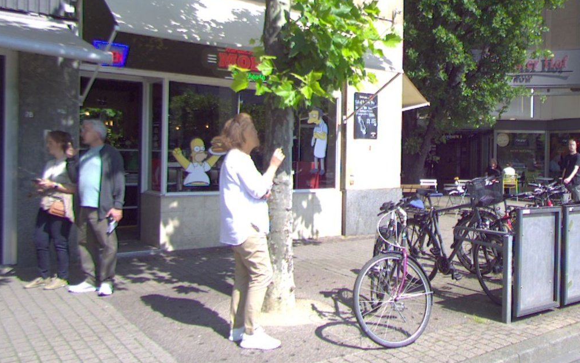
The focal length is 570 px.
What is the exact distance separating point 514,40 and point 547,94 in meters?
3.80

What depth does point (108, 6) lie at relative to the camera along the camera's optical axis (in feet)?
21.2

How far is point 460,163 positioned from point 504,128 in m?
14.2

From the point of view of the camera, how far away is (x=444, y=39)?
37.9 feet

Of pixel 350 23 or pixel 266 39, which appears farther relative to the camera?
pixel 266 39

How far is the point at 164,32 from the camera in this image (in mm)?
6416

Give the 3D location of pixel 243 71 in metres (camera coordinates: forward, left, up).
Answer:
(5.11, 0.39, 0.92)

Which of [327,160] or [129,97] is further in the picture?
[129,97]

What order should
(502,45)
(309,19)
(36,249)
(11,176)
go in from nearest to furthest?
1. (309,19)
2. (36,249)
3. (11,176)
4. (502,45)

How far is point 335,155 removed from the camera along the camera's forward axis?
9714mm

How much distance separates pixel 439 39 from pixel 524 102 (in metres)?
6.87

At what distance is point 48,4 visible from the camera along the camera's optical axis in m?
6.99

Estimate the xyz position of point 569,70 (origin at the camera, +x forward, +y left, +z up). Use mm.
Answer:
(15745, -8199, 3139)

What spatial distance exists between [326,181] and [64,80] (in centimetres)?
442

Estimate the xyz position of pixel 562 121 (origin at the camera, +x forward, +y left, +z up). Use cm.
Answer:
(1800, -909, 193)

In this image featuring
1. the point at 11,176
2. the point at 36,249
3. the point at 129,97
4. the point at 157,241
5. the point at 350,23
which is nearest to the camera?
the point at 350,23

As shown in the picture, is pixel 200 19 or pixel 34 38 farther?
pixel 200 19

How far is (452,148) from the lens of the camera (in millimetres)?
33695

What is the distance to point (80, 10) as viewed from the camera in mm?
7393

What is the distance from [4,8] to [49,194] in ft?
7.27

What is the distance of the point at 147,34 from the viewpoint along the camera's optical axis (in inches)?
245

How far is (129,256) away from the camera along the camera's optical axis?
7688 millimetres

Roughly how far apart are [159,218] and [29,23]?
2746mm
